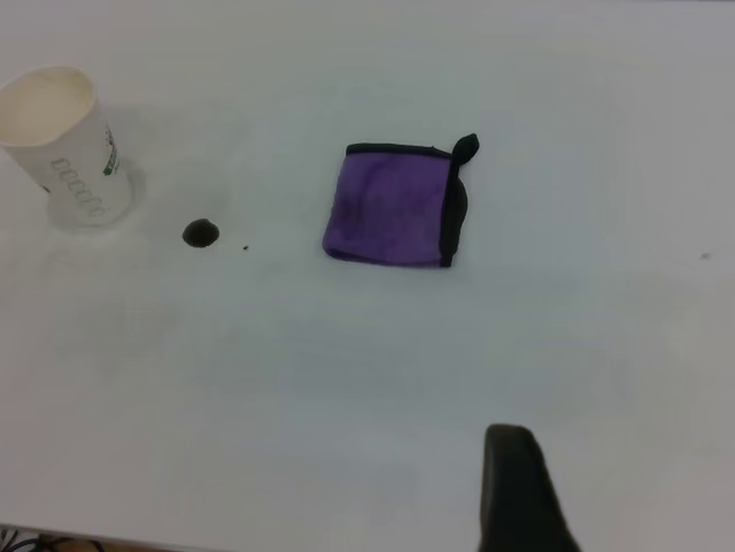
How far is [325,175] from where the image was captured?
2.064 feet

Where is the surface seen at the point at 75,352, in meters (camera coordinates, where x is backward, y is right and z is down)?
(-0.552, -0.224, 0.055)

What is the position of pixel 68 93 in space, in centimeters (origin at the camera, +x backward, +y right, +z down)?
(-55.1, -22.9, -14.7)

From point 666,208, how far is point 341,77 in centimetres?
32.7

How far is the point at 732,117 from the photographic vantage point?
628mm

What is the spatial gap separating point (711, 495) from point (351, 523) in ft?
0.77

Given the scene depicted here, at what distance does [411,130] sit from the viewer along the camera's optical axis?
65.0 centimetres

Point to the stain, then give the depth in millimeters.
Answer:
(202, 232), 606 millimeters

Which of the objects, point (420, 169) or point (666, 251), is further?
point (420, 169)

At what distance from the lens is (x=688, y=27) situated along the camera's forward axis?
27.33 inches

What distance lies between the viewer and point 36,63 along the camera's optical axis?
743 mm

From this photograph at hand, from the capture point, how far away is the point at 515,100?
25.97 inches

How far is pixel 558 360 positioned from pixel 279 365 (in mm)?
208

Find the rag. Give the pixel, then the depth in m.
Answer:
(396,204), 0.595 m

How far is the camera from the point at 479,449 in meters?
0.48

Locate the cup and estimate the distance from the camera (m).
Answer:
[64,145], 0.524 m

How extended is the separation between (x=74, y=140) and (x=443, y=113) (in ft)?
1.07

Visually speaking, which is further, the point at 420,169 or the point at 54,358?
the point at 420,169

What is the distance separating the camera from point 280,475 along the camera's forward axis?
48.6cm

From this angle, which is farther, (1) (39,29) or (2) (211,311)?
(1) (39,29)
